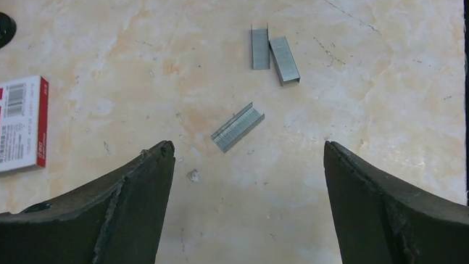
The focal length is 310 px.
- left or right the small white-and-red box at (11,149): Left.
